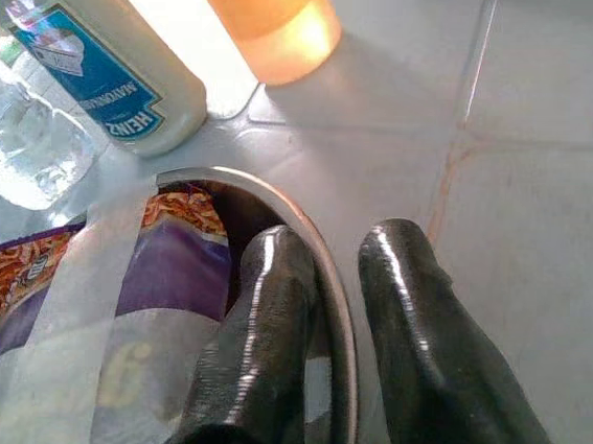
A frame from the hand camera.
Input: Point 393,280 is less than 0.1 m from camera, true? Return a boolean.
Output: true
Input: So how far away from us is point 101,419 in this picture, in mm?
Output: The distance from the camera to point 101,419 is 97 mm.
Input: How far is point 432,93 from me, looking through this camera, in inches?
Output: From where the picture was taken, point 432,93 is about 6.3 in away.
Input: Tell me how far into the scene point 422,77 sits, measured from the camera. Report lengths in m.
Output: The depth of point 422,77 is 0.169 m.
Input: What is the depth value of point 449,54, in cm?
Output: Looking through the camera, point 449,54 is about 16.9 cm away.
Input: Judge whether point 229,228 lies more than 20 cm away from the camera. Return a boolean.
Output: false
